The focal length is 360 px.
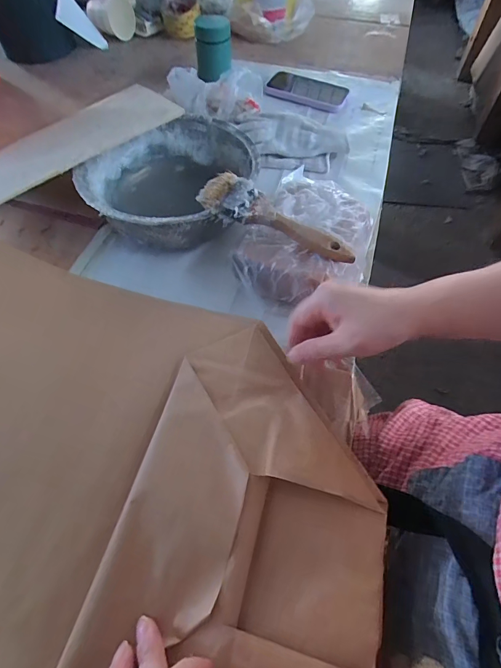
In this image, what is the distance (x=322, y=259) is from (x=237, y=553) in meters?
0.27

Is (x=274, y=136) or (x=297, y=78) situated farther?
(x=297, y=78)

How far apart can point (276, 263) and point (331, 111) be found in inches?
17.50

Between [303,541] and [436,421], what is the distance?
0.25 meters

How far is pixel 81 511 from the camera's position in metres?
0.27

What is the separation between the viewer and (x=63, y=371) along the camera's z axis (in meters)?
0.35

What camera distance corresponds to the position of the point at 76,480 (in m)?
0.29

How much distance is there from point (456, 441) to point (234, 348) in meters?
0.25

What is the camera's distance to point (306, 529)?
0.26 meters

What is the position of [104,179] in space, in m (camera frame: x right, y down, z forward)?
(-0.192, -0.204, 0.473)

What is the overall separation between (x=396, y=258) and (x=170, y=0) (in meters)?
1.04

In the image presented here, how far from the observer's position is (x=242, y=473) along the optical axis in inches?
10.55

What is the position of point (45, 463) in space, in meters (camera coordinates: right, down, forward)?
(-0.170, 0.108, 0.299)

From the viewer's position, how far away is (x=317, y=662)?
8.46 inches

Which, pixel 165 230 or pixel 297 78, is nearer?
pixel 165 230

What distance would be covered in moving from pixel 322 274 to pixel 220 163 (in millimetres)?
256

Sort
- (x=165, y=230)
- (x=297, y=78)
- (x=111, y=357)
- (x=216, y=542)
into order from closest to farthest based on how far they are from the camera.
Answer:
1. (x=216, y=542)
2. (x=111, y=357)
3. (x=165, y=230)
4. (x=297, y=78)

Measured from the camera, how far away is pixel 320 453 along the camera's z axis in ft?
0.91

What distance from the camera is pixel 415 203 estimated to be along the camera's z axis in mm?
1533

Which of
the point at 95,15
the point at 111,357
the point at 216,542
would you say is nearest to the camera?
the point at 216,542

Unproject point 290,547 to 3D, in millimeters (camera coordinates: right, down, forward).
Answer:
(29, 152, 255)

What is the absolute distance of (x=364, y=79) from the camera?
0.70 metres
